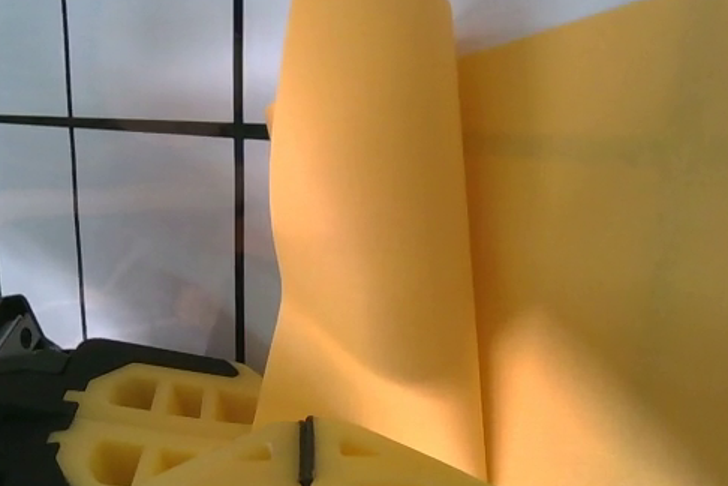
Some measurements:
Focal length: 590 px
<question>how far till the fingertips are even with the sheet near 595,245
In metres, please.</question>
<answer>~0.016 m</answer>
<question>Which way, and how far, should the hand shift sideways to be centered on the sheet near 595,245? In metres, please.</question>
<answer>right: 0.046 m</answer>
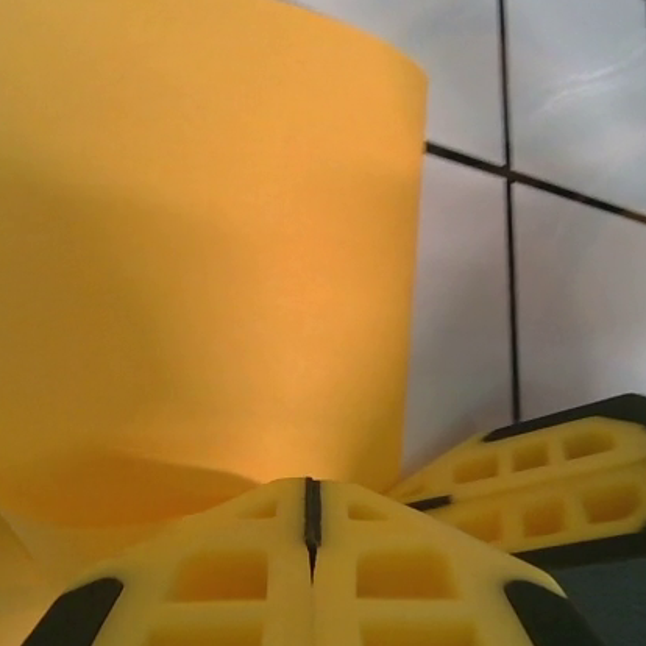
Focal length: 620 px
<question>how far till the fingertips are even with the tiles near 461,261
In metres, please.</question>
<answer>~0.088 m</answer>
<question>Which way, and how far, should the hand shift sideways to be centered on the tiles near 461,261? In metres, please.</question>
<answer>right: 0.041 m</answer>
